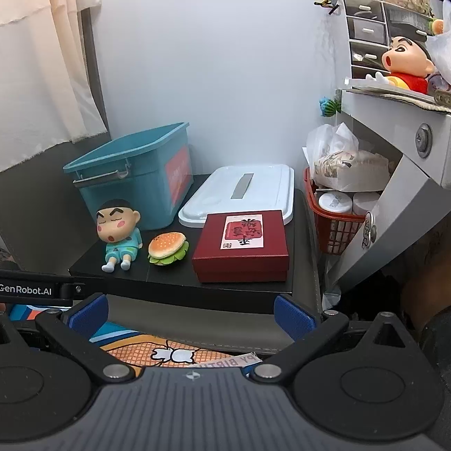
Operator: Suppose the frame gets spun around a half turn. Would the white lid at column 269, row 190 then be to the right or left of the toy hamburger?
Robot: Left
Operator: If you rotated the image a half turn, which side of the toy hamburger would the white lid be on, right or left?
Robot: Left
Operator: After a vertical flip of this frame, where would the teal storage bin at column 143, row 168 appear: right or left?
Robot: Left
